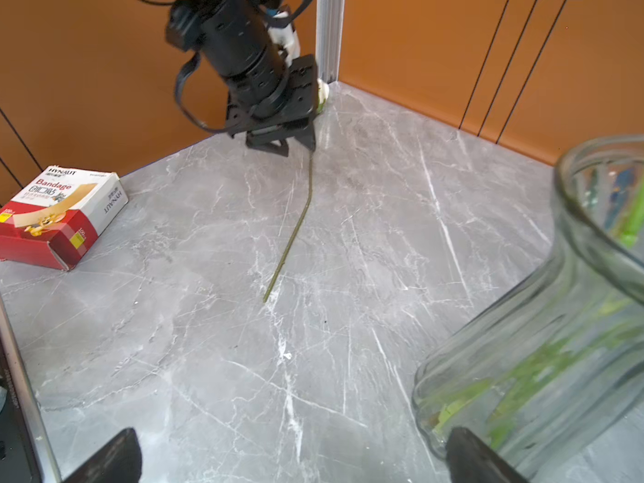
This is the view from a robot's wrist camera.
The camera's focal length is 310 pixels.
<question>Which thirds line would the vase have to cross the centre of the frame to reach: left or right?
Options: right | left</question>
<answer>left</answer>
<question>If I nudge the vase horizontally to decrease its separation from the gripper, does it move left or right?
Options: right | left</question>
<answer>left</answer>
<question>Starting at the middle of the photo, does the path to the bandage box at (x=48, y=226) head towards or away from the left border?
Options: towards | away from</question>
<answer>towards</answer>
